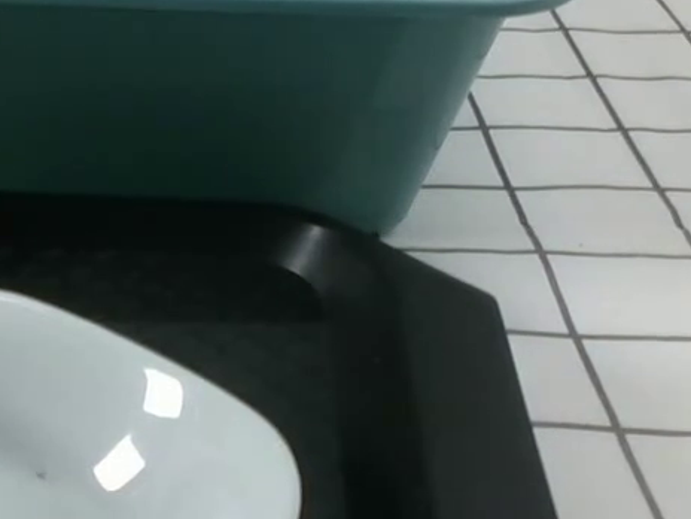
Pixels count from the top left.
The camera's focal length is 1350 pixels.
**Report the point-to-point distance between point [66, 272] and the tray at [416, 433].**
Around 128 millimeters, point to point.

**I need to know if point [5, 401] is closer than 100 millimeters to the camera. Reply YES or NO.**
NO

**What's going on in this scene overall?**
This is a close-up of a black tray holding a glossy, rounded white dish, with a teal plastic container just behind it. Both the tray and the container are cut off by the photo's edges. They sit on a white surface crossed by dark grid lines.

**Checking: how far is point [107, 415] from point [5, 401]?**
About 26 millimeters, straight-line.

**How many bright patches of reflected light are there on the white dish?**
Two bright patches.

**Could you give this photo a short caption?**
A white dish sits in a black tray beside a teal plastic tub on a white surface with a grid of dark lines.

**quick check: point [535, 154] or the tray at [416, 433] closer to cam?**
It looks like the tray at [416, 433] is nearer.

